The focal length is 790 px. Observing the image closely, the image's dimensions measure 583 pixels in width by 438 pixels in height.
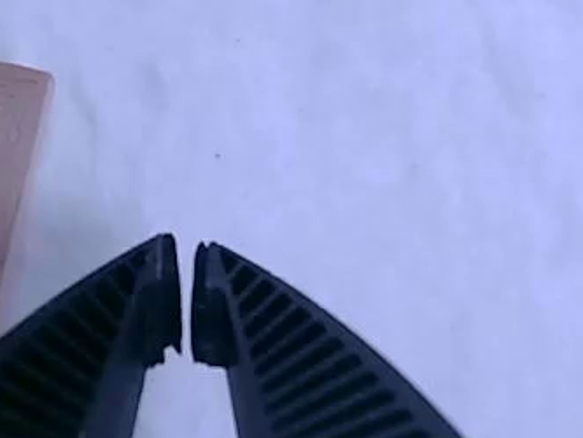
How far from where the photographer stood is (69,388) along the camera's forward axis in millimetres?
97

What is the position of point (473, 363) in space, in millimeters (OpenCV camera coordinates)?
(33, 26, 149)

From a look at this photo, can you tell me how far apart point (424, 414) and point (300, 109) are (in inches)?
2.96

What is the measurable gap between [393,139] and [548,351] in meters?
0.05

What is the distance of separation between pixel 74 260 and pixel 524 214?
8.6cm

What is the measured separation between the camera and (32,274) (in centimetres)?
14.4

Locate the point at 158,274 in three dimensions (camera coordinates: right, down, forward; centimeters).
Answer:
(-2.0, 0.8, 11.9)

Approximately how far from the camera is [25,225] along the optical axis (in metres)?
0.15

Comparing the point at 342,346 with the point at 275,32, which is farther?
the point at 275,32

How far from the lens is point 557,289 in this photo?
0.15 m

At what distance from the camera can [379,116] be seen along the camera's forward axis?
155mm

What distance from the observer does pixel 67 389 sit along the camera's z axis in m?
0.10

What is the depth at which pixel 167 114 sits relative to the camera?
0.15m

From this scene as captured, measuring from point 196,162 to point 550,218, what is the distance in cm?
6.9

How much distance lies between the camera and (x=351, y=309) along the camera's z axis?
0.15 metres

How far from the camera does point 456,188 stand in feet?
0.51

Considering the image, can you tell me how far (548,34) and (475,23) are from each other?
0.050 feet

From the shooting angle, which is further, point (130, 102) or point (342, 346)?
point (130, 102)

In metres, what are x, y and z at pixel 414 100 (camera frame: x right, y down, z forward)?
(0.024, -0.023, 0.156)
